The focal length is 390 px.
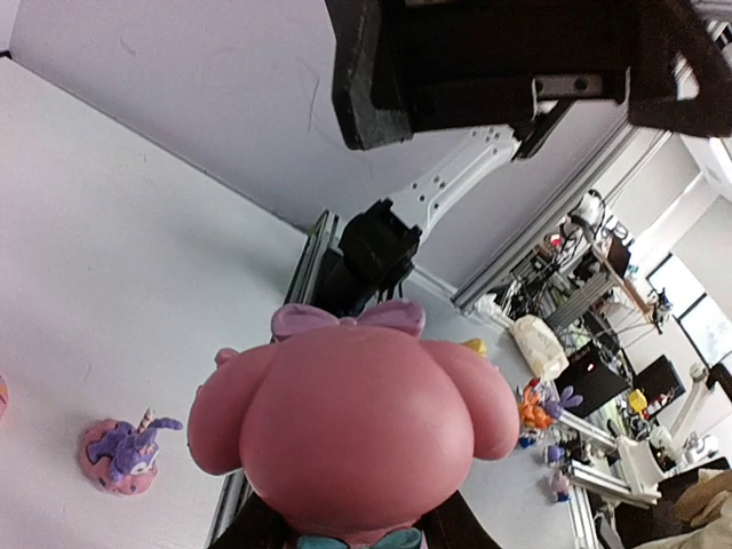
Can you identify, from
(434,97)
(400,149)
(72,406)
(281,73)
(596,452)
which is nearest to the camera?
(434,97)

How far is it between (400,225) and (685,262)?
4.980 metres

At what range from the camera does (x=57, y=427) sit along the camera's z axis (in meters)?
0.226

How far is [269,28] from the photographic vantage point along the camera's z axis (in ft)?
1.597

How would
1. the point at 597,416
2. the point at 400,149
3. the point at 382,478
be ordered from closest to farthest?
the point at 382,478 → the point at 400,149 → the point at 597,416

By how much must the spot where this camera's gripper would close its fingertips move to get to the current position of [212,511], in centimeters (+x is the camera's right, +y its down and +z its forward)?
(-11.6, 14.4, 16.6)

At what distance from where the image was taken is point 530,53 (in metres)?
0.123

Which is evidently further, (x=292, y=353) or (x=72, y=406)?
(x=72, y=406)

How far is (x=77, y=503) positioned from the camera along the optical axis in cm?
19.8

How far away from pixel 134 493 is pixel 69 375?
0.381ft

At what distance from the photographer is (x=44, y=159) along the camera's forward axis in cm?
38.6

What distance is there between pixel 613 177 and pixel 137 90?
2.711m

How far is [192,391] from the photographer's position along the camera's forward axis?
0.330 meters

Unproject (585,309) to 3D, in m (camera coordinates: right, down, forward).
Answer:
(1.701, 0.301, 2.529)

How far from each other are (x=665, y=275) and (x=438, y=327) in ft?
15.792

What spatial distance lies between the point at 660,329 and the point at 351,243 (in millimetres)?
2663

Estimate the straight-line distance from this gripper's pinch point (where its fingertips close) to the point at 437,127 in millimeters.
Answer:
127

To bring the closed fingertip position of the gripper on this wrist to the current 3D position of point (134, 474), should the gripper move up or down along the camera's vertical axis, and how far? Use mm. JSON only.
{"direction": "down", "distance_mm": 91}

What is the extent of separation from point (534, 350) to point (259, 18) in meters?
0.772

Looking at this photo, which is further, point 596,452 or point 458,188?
point 596,452

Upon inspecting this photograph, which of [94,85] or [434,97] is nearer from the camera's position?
[434,97]

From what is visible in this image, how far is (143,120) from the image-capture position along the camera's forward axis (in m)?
0.557

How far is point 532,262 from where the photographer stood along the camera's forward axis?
2.471 meters

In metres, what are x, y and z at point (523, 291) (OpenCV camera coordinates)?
(1.167, 0.155, 2.530)

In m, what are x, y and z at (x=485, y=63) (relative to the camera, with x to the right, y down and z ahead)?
(0.051, -0.080, 0.131)

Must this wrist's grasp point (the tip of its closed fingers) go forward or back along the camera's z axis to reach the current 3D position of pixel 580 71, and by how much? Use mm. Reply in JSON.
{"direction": "forward", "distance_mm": 30}

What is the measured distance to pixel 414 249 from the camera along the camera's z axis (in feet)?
1.425
